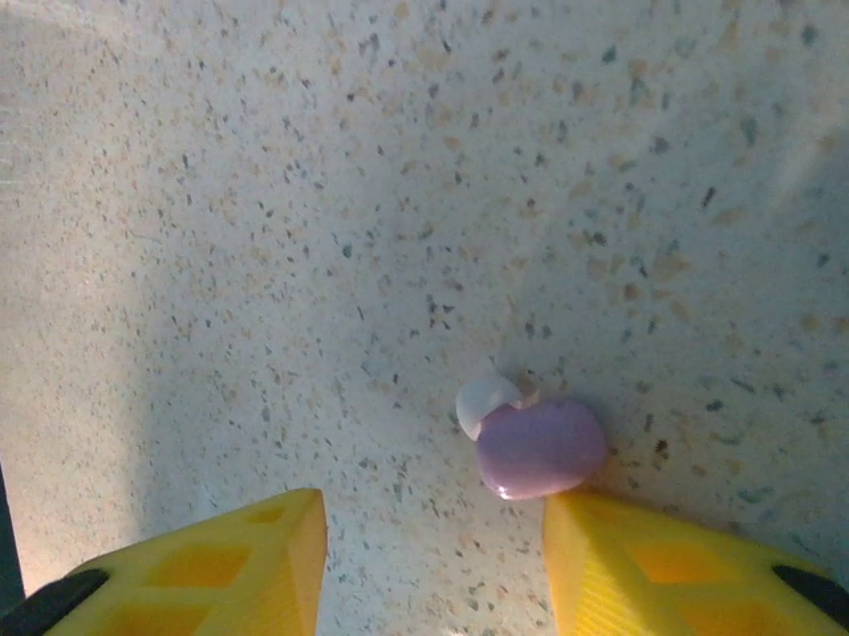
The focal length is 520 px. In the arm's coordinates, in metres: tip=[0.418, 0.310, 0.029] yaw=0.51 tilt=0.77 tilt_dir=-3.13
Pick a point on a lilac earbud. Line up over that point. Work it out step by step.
Lilac earbud: pixel (537, 449)
Going straight down, the gripper lands at: (483, 487)
Error right in the image ~ 0.015 m
Error up in the image ~ 0.013 m
Image right, in the arm's axes = (cos(yaw), sin(yaw)) = (cos(0.51), sin(0.51)) = (0.873, 0.488)
Image up, in the arm's axes = (-sin(yaw), cos(yaw)) = (-0.488, 0.873)
Move = error right * image right + error up * image up = 0.015 * (0.873, 0.488) + 0.013 * (-0.488, 0.873) = (0.007, 0.019) m
New position = tip + move = (0.418, 0.310) + (0.007, 0.019) = (0.425, 0.329) m
Length of the move = sqrt(0.007**2 + 0.019**2) = 0.02025 m
Lined up before the move (within 0.02 m)? 0.02025 >= 0.02, so no
